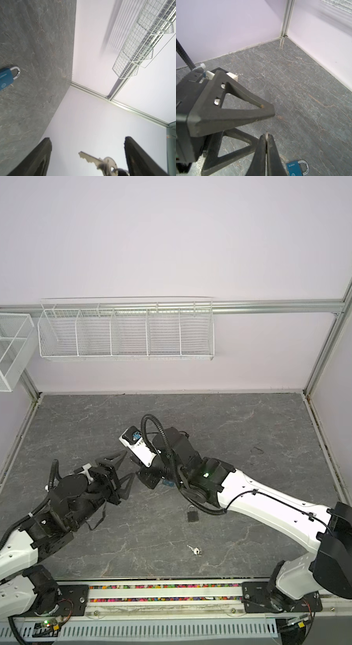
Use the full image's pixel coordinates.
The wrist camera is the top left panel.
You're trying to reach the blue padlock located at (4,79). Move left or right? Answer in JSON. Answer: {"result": "left"}
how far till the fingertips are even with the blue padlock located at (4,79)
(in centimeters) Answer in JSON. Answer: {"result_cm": 13.9}
